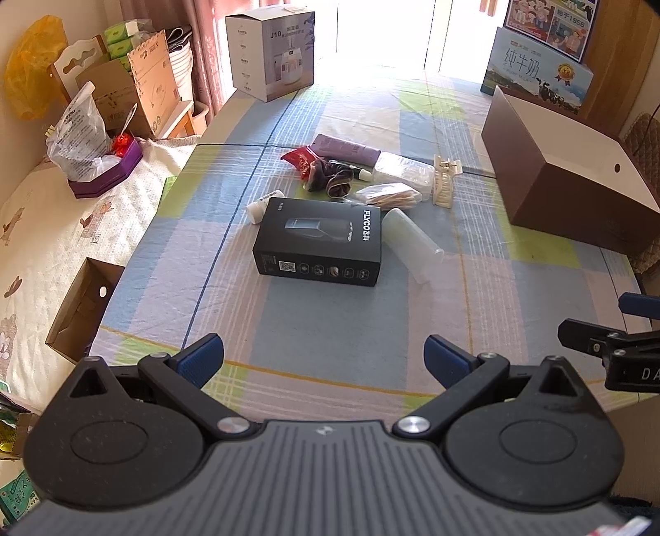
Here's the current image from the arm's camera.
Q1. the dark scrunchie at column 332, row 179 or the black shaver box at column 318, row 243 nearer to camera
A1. the black shaver box

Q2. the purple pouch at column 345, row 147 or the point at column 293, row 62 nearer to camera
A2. the purple pouch at column 345, row 147

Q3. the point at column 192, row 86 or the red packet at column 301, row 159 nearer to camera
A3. the red packet at column 301, row 159

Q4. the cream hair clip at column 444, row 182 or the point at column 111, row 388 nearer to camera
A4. the point at column 111, row 388

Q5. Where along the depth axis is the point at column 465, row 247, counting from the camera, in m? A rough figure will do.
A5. 0.36 m

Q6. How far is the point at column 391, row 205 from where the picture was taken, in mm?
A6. 370 mm

